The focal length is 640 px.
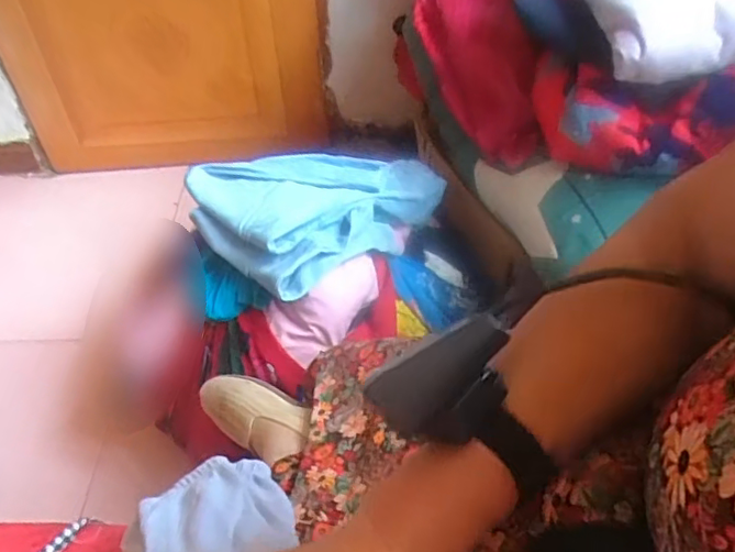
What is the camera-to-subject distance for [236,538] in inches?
17.18

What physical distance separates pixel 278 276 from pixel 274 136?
100.5 centimetres

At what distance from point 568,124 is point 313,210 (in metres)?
0.339

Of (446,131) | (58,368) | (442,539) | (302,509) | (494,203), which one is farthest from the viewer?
(58,368)

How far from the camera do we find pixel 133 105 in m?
1.602

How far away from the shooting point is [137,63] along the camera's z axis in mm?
1535

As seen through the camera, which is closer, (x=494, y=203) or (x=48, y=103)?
(x=494, y=203)

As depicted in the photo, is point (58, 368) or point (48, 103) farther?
point (48, 103)

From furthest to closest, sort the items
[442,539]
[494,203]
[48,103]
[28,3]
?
[48,103]
[28,3]
[494,203]
[442,539]

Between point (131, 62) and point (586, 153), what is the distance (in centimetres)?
118.5

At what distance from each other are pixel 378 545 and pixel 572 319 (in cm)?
13.7

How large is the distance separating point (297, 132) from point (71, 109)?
22.93 inches

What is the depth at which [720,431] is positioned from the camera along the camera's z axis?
0.225 meters

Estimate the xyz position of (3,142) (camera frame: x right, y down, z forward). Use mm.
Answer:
(-973, -357, 1657)

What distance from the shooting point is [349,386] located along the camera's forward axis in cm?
63.6

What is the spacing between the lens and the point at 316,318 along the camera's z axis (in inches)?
31.52

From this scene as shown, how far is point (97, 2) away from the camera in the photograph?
1446 millimetres

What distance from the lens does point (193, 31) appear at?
1495 millimetres

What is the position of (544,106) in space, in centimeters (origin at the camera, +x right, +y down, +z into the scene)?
(24.0, -23.2, 89.3)

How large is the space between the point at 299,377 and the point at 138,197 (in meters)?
0.983

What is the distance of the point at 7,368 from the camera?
127.1 centimetres

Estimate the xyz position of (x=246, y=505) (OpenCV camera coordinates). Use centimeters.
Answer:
(-9.1, 17.3, 47.9)

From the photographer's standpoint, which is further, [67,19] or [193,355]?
[67,19]
